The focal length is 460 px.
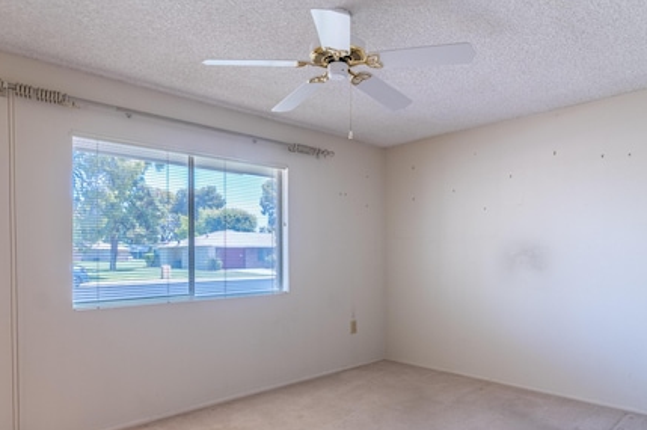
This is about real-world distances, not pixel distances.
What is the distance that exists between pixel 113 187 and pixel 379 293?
110 inches

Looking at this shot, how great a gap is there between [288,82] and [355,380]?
254cm

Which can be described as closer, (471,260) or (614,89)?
(614,89)

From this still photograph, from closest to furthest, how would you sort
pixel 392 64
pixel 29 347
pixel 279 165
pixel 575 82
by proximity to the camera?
pixel 392 64
pixel 29 347
pixel 575 82
pixel 279 165

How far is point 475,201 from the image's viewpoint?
422 centimetres

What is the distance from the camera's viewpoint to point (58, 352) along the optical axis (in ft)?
8.99

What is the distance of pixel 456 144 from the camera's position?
439cm

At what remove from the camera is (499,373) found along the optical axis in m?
3.93

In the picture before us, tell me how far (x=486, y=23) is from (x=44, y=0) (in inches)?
80.6

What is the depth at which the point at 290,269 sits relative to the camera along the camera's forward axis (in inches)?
157

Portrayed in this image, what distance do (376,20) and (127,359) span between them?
2.53m

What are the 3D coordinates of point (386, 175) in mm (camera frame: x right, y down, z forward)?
(682, -408, 4983)

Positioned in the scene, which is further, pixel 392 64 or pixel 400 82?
pixel 400 82

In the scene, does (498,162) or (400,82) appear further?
(498,162)

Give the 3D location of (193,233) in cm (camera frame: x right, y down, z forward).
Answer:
(-94, 14, 340)

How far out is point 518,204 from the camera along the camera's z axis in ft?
12.9

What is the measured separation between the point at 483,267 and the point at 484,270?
0.03 m

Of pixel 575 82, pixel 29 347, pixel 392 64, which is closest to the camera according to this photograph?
pixel 392 64

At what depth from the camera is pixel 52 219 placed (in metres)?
2.77

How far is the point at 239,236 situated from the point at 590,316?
278cm

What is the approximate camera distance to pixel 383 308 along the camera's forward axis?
4863 millimetres

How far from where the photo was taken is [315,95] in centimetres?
333

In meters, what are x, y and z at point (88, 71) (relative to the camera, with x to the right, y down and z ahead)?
(-1.45, -0.87, 2.97)
